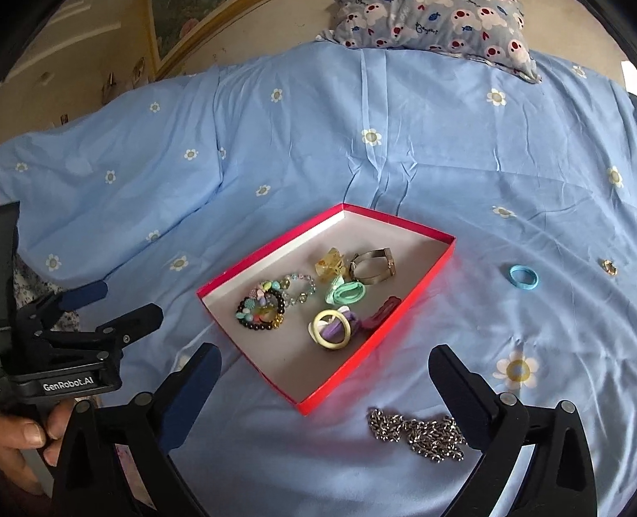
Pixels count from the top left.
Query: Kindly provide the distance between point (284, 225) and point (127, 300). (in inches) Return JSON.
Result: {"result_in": 14.6}
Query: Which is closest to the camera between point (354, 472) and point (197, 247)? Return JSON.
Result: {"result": "point (354, 472)"}
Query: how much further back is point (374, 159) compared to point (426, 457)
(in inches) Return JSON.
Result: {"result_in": 15.8}
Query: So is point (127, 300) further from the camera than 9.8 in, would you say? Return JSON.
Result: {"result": true}
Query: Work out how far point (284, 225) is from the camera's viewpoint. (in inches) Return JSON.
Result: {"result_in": 19.4}
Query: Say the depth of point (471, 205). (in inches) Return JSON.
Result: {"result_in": 15.3}
